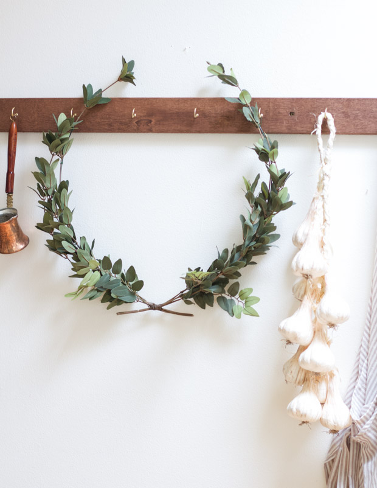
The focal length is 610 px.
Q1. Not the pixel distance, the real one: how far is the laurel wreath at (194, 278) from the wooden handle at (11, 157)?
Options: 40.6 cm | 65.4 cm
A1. 40.6 cm

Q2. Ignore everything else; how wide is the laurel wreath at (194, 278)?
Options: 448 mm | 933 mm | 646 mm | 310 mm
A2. 448 mm

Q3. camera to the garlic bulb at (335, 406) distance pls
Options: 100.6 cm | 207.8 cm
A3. 100.6 cm

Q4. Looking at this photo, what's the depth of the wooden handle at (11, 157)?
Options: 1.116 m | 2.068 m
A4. 1.116 m

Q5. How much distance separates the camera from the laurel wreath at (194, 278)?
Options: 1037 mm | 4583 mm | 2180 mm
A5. 1037 mm

